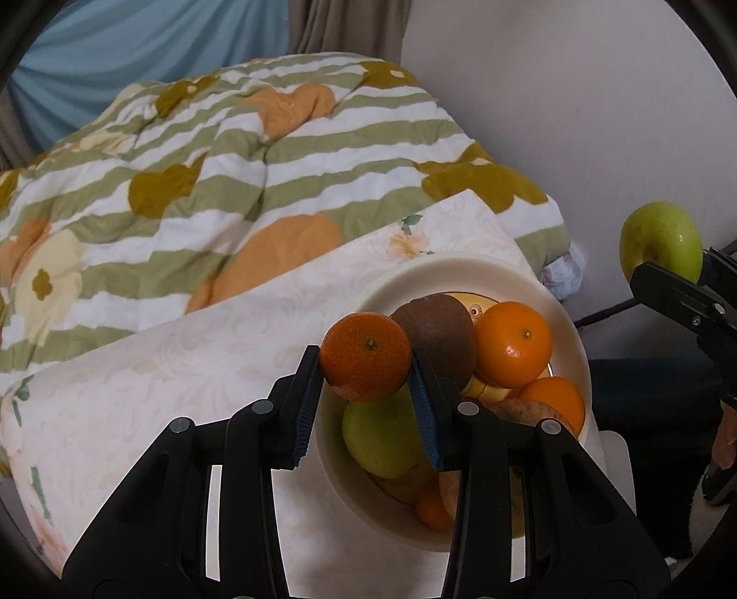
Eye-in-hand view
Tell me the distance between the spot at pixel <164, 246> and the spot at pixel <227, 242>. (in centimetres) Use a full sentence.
The actual distance between the spot at pixel <164, 246> and the spot at pixel <227, 242> is close to 10 cm.

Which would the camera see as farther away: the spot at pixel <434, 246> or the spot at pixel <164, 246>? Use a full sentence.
Given the spot at pixel <434, 246> and the spot at pixel <164, 246>, the farther one from the lens is the spot at pixel <164, 246>.

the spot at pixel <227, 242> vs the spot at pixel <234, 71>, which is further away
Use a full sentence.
Between the spot at pixel <227, 242> and the spot at pixel <234, 71>, the object deeper in the scene is the spot at pixel <234, 71>.

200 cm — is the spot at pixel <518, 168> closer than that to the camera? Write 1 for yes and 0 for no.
1

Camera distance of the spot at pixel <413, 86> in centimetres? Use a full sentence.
From the viewpoint of this photo, the spot at pixel <413, 86> is 69 cm away.

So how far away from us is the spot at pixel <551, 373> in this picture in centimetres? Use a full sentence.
The spot at pixel <551, 373> appears at a camera distance of 18 cm.

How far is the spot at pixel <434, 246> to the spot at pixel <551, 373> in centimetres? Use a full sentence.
The spot at pixel <434, 246> and the spot at pixel <551, 373> sit about 15 cm from each other.

